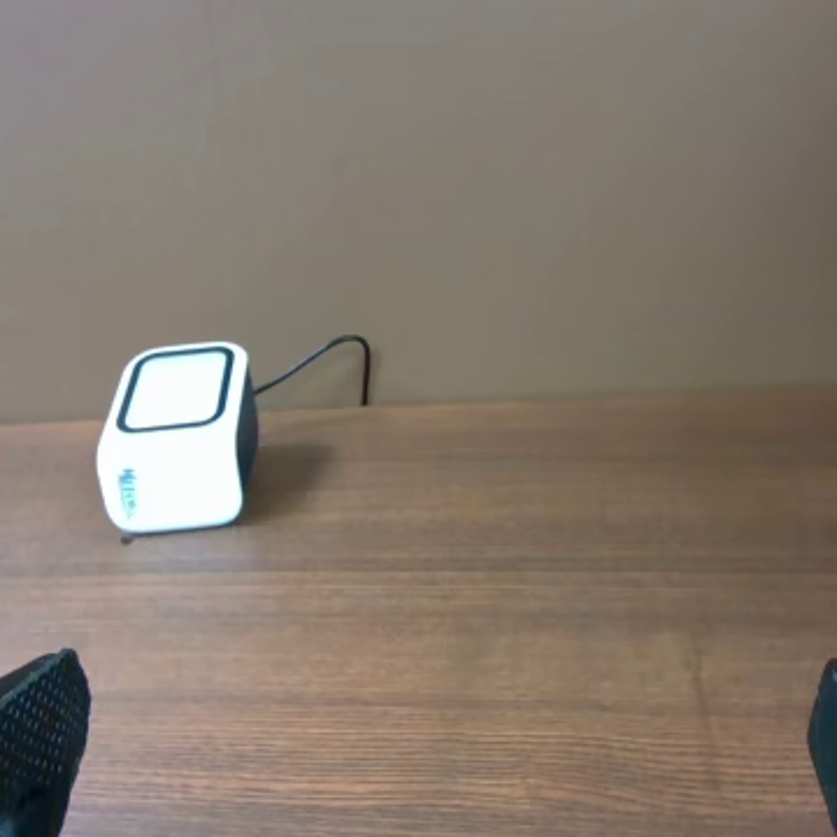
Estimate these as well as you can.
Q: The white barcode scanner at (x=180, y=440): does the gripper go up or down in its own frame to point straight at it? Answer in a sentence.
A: In the tool frame, pointing straight at the white barcode scanner at (x=180, y=440) requires the gripper to move down.
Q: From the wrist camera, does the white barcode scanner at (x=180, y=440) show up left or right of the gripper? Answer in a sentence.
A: The side of the gripper that the white barcode scanner at (x=180, y=440) is on is the left.
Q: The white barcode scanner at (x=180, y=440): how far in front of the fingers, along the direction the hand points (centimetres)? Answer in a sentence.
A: In the gripper's forward direction, the gap from the tips to the white barcode scanner at (x=180, y=440) measures 35.1 centimetres.
